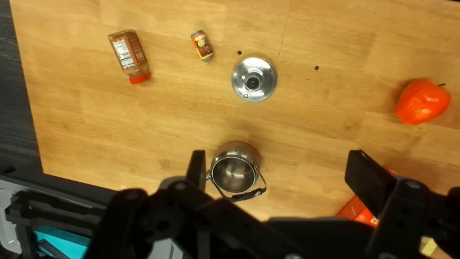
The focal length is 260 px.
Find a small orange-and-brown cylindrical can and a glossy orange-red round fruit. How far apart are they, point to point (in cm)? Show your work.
Small orange-and-brown cylindrical can: at (202, 45), depth ≈ 52.4 cm
Glossy orange-red round fruit: at (423, 101), depth ≈ 46.4 cm
Difference in the image plane ≈ 41.4 cm
Depth difference = 52.4 − 46.4 = 6.0 cm
Straight-line distance = √(difference in the image plane² + depth difference²) = √(41.4² + 6.0²) = 41.8 cm
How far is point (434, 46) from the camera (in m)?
0.481
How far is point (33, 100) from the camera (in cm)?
68.0
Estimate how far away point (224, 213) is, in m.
0.090
